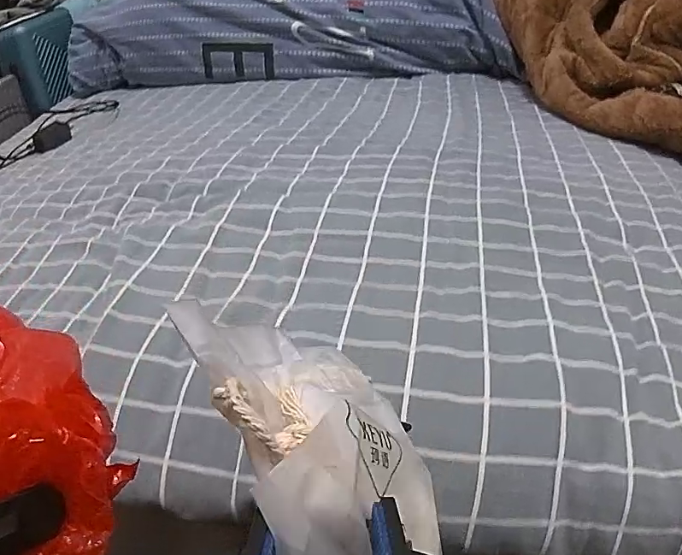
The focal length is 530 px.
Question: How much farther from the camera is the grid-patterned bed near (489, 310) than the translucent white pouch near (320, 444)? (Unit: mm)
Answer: 262 millimeters

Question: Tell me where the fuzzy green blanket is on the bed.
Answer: The fuzzy blanket is brown, not green; it's in the upper right.

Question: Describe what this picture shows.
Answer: A gripper holds a translucent white bag with cream-colored cord in it over a gray bed with white grid lines, with a red plastic bag at the left, a patterned pillow at the far end and a fuzzy brown blanket in the upper right.

